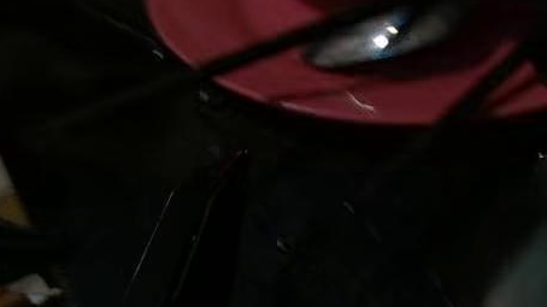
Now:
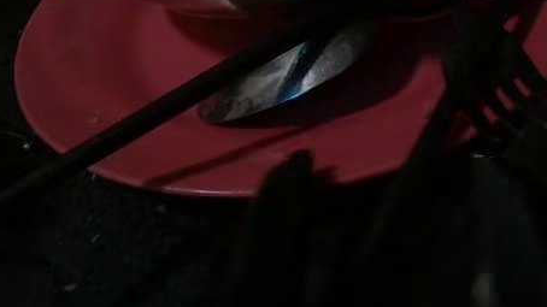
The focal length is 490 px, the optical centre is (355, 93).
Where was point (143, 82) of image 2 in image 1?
[248, 22]
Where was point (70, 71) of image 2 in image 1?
[187, 1]
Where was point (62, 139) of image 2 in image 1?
[185, 52]
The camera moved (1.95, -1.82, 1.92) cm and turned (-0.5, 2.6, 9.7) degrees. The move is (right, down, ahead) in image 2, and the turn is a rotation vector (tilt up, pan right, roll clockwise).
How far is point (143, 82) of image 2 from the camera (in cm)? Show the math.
Same point in image 1: (248, 22)
Lens distortion: small
Corrected for the turn = (248, 22) rotated by (0.5, -2.6, -9.7) degrees = (213, 38)
Disparity in x = 213 - 143 = 70 px
Pixels from centre = 213 - 355 = -142 px
Depth = (focal length * move right - pixels from centre * move ahead) / disparity = (490 * 1.95 - (-142) * 1.92) / 70 = (955.5 - (-272.64)) / 70 = 1228.14 / 70 = 17.5 cm
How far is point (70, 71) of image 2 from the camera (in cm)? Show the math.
Same point in image 1: (187, 1)
Lens distortion: small
Corrected for the turn = (187, 1) rotated by (0.5, -2.6, -9.7) degrees = (148, 27)
Disparity in x = 148 - 70 = 78 px
Pixels from centre = 148 - 355 = -207 px
Depth = (focal length * move right - pixels from centre * move ahead) / disparity = (490 * 1.95 - (-207) * 1.92) / 78 = (955.5 - (-397.44)) / 78 = 1352.94 / 78 = 17.3 cm
